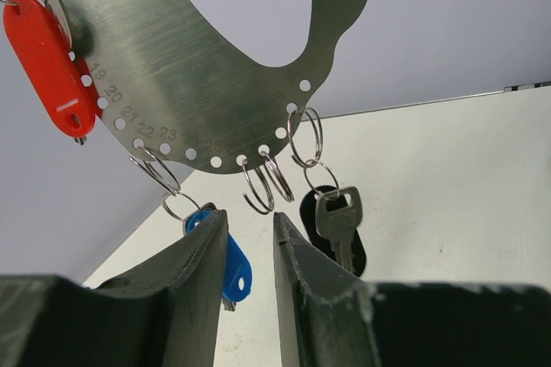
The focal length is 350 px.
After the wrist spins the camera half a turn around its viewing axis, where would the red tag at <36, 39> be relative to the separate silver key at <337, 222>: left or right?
right

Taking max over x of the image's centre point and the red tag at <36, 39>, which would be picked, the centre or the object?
the centre

